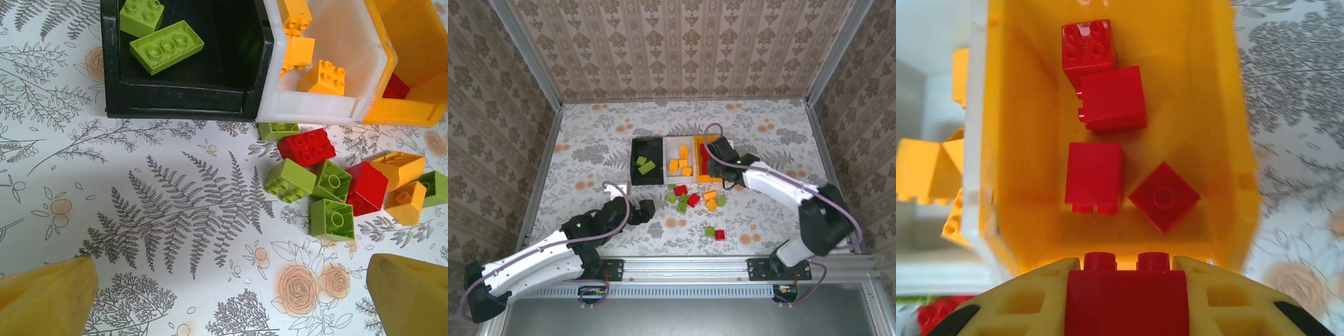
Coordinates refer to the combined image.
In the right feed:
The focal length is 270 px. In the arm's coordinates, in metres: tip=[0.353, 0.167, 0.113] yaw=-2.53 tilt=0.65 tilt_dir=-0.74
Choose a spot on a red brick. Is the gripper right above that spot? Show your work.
Red brick: pixel (1127, 314)
Where the gripper would land: (1125, 271)
Error right in the image ≈ 0.005 m
Error up in the image ≈ -0.003 m
Image right, in the arm's axes = (cos(yaw), sin(yaw)) = (cos(-2.53), sin(-2.53)) = (-0.819, -0.574)
Image up, in the arm's axes = (-sin(yaw), cos(yaw)) = (0.574, -0.819)
Move = error right × image right + error up × image up = 0.005 × (-0.819, -0.574) + (-0.003) × (0.574, -0.819) = (-0.006, 0.000) m
Target = tip + move = (0.353, 0.167) + (-0.006, 0.000) = (0.347, 0.167) m
Length of the move = √((-0.006)² + 0.000²) = 0.006 m
Lined up (within 0.02 m)? 0.006 < 0.02, so yes
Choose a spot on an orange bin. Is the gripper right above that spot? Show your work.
Orange bin: pixel (1224, 104)
Where the gripper would land: (1125, 271)
Error right in the image ≈ 0.041 m
Error up in the image ≈ 0.065 m
Image right, in the arm's axes = (cos(yaw), sin(yaw)) = (cos(-2.53), sin(-2.53)) = (-0.819, -0.574)
Image up, in the arm's axes = (-sin(yaw), cos(yaw)) = (0.574, -0.819)
Move = error right × image right + error up × image up = 0.041 × (-0.819, -0.574) + 0.065 × (0.574, -0.819) = (0.004, -0.077) m
Target = tip + move = (0.353, 0.167) + (0.004, -0.077) = (0.357, 0.090) m
Length of the move = √(0.004² + (-0.077)²) = 0.077 m
Lined up (within 0.02 m)? 0.077 ≥ 0.02, so no
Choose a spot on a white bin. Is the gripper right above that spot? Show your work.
White bin: pixel (976, 126)
Where the gripper would land: (1125, 271)
Error right in the image ≈ -0.075 m
Error up in the image ≈ 0.062 m
Image right, in the arm's axes = (cos(yaw), sin(yaw)) = (cos(-2.53), sin(-2.53)) = (-0.819, -0.574)
Image up, in the arm's axes = (-sin(yaw), cos(yaw)) = (0.574, -0.819)
Move = error right × image right + error up × image up = -0.075 × (-0.819, -0.574) + 0.062 × (0.574, -0.819) = (0.097, -0.008) m
Target = tip + move = (0.353, 0.167) + (0.097, -0.008) = (0.450, 0.159) m
Length of the move = √(0.097² + (-0.008)²) = 0.097 m
Lined up (within 0.02 m)? 0.097 ≥ 0.02, so no
